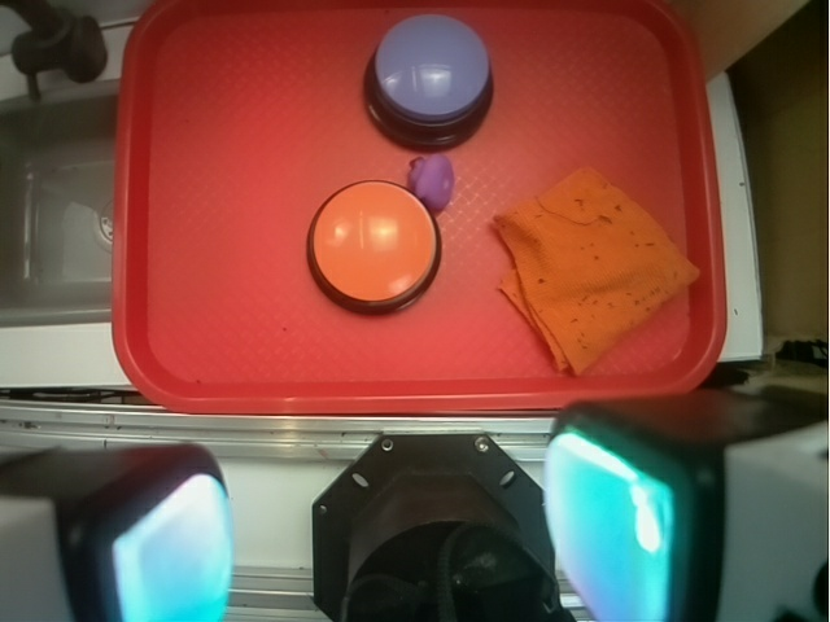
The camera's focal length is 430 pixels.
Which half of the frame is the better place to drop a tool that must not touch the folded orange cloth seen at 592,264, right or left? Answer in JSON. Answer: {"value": "left"}
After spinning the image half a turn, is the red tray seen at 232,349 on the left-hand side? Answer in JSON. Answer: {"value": "no"}
